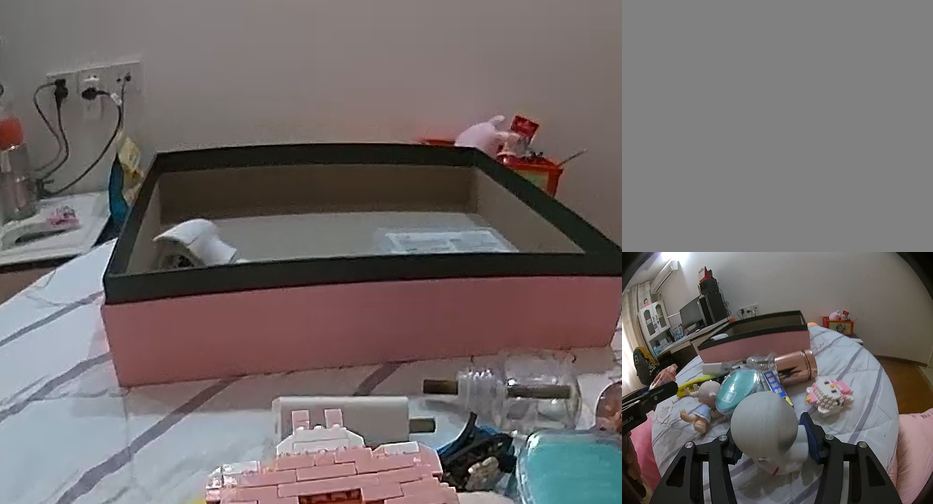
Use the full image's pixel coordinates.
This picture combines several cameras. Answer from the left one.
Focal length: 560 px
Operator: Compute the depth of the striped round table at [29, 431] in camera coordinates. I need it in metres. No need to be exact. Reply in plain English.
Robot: I'd estimate 0.22 m.
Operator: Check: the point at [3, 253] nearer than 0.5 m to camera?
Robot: Nope
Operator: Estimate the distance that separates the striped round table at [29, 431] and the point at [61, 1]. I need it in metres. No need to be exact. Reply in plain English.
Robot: About 1.34 m apart.
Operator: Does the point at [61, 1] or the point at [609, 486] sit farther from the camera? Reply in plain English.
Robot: Looks like the point at [61, 1].
